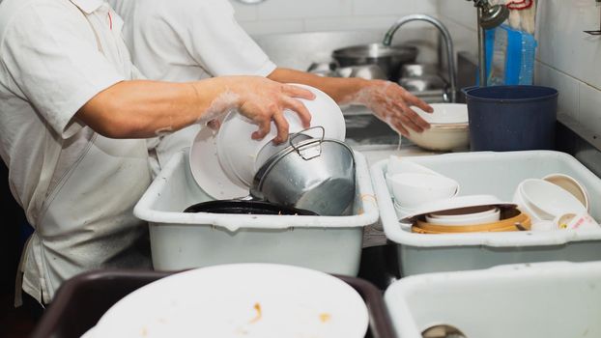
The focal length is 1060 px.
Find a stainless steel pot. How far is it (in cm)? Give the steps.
Position in the image: (309, 177)
Edge pixels: (253, 181), (354, 174)
Size in pixels = sqrt((354 - 253)**2 + (181 - 174)**2) = 101 px
Actual size ~ 17.7 cm
Distance = focal length * actual size / size in pixels = 1060 * 17.7 / 101 = 185.8 cm
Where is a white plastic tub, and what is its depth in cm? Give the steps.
Position in the image: (249, 229)
Edge pixels: (133, 211), (361, 237)
Size in pixels = sqrt((361 - 133)**2 + (237 - 211)**2) = 229 px
Actual size ~ 38.0 cm
Distance = focal length * actual size / size in pixels = 1060 * 38.0 / 229 = 175.9 cm
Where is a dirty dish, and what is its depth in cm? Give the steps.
Position in the image: (249, 148)
Edge pixels: (217, 154), (339, 108)
Size in pixels = sqrt((339 - 217)**2 + (154 - 108)**2) = 130 px
Actual size ~ 25.0 cm
Distance = focal length * actual size / size in pixels = 1060 * 25.0 / 130 = 203.8 cm
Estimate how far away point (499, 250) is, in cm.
165.1
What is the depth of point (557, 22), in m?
2.230
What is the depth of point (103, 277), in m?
1.572
